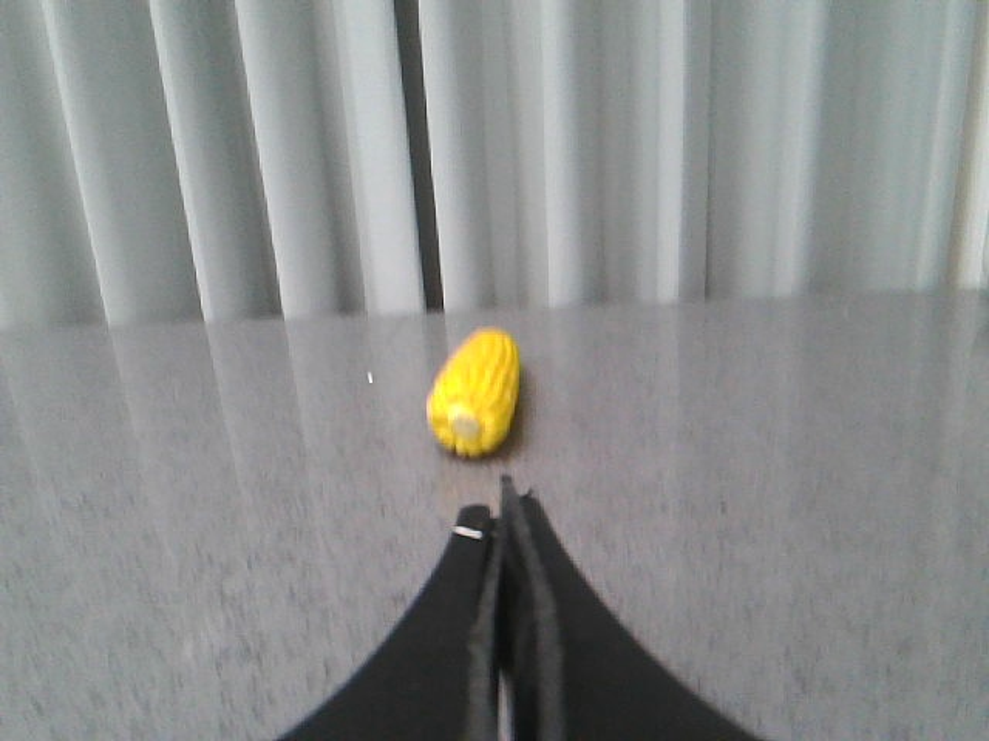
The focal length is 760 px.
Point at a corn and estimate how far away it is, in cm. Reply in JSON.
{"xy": [475, 389], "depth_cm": 45.0}
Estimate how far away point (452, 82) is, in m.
0.734
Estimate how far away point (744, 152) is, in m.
0.746
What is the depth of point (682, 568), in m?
0.337
